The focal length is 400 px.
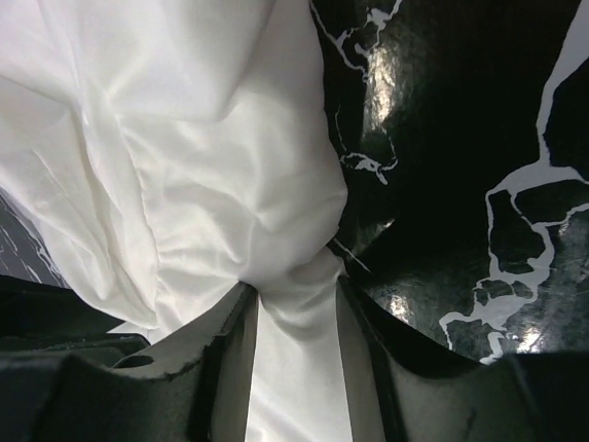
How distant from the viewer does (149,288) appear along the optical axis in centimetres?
18.4

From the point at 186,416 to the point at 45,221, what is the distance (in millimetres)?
157

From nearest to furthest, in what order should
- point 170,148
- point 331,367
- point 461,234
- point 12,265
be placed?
point 461,234, point 170,148, point 331,367, point 12,265

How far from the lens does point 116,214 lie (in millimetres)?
174

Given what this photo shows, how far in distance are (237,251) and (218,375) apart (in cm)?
6.3

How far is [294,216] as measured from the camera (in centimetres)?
12.6

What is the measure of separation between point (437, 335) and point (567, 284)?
0.048m

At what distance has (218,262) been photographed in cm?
14.5

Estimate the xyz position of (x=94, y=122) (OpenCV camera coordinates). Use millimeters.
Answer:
(-72, -35, 146)

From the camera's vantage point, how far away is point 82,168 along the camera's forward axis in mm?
171

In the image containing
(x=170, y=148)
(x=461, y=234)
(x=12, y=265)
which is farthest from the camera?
(x=12, y=265)

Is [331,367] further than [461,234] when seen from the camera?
Yes

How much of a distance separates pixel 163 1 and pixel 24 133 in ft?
0.357

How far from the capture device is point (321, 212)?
126mm

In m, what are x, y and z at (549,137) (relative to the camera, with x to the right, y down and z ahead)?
(0.057, -0.019, 0.088)

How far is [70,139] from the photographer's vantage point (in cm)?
16.9

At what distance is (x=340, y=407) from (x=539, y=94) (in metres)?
0.140

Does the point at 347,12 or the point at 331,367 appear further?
the point at 331,367

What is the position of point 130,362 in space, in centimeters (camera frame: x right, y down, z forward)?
(-2.9, 2.5, 7.1)

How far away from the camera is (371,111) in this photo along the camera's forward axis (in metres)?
0.107

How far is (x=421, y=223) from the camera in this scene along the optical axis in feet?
0.388

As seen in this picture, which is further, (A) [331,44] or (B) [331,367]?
(B) [331,367]
